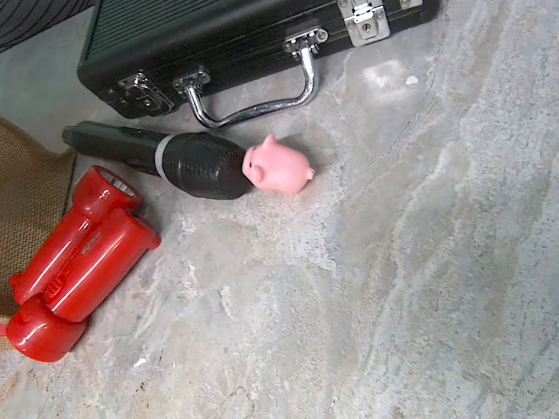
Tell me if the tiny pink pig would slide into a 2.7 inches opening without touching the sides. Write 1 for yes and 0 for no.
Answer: 1
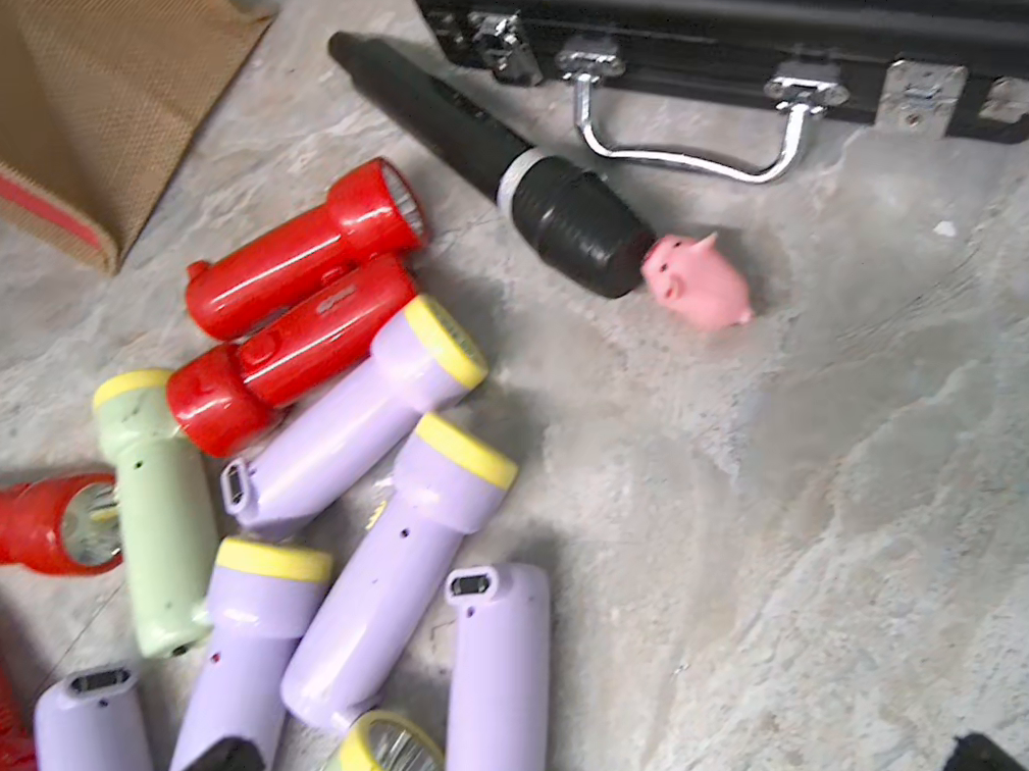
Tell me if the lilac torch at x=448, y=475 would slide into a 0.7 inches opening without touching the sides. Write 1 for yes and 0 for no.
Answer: 0
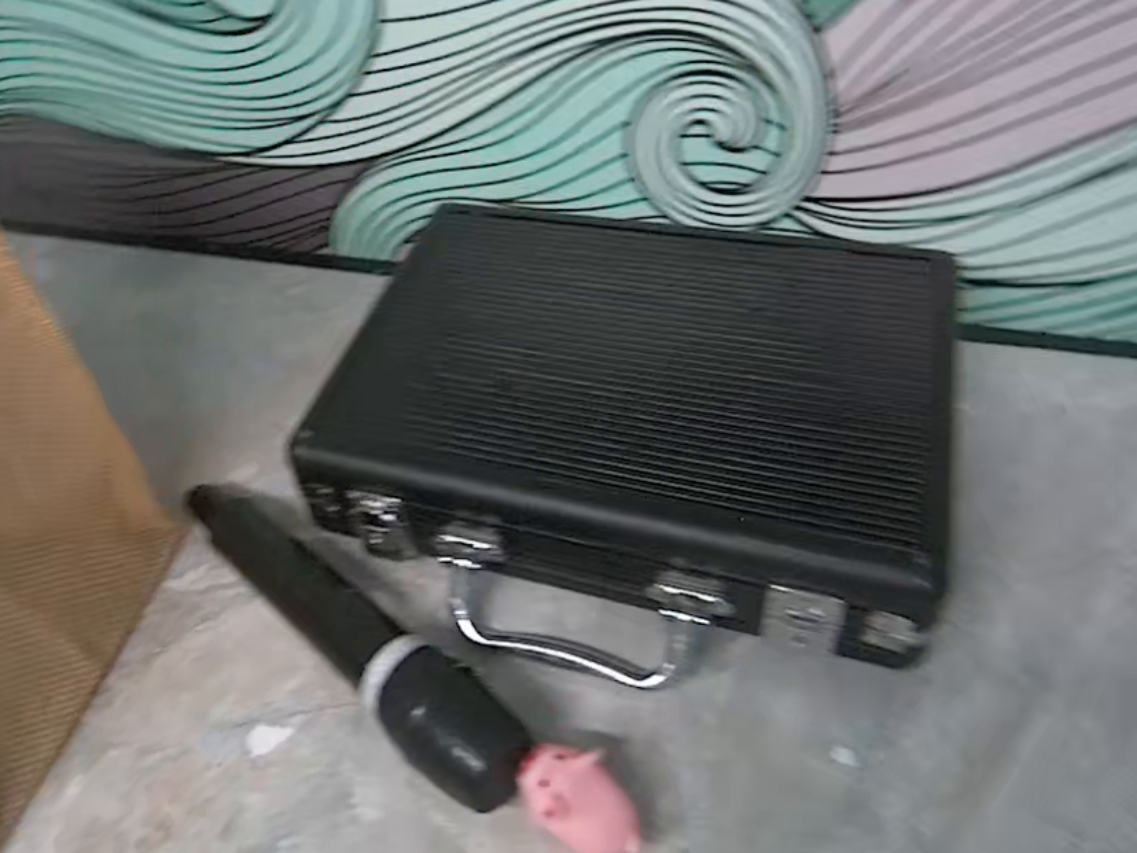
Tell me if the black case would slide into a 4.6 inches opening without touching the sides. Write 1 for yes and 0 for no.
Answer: 0
